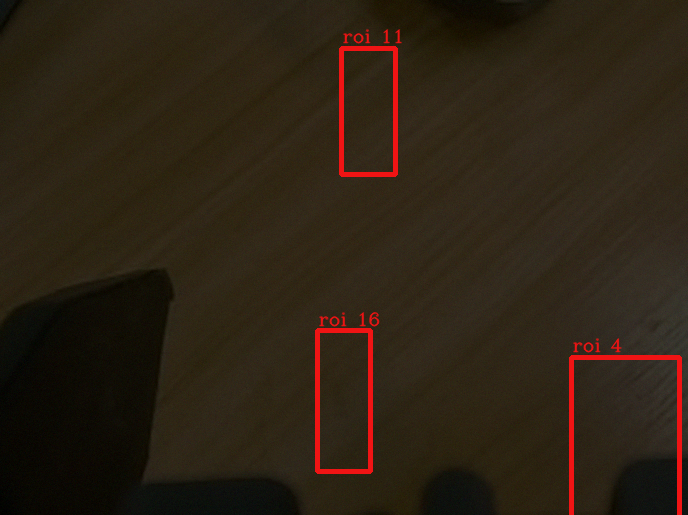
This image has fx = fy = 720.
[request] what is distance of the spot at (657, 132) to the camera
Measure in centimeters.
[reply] approx. 24.0 centimetres
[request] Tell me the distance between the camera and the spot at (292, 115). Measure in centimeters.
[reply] approx. 25.7 centimetres
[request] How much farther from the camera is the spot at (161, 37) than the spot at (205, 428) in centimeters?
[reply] approx. 4.2 centimetres
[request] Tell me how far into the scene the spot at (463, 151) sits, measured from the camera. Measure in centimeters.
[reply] approx. 24.6 centimetres
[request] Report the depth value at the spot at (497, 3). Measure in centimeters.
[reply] approx. 23.8 centimetres
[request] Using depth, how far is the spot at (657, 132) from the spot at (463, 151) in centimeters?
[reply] approx. 6.7 centimetres
